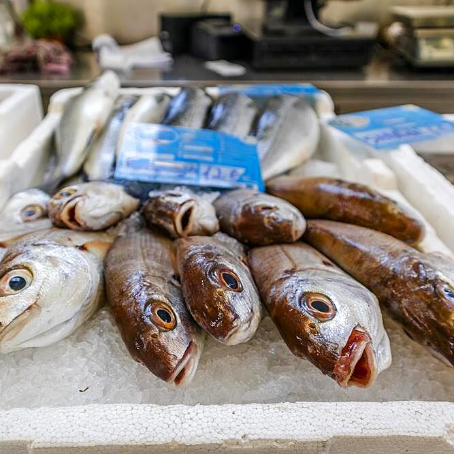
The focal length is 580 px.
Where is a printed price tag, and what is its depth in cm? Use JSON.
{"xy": [188, 157], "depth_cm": 61.8}
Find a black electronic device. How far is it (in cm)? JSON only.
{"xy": [182, 29], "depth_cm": 132.7}
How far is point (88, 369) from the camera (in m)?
0.44
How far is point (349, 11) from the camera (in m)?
1.45
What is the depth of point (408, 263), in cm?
45.3
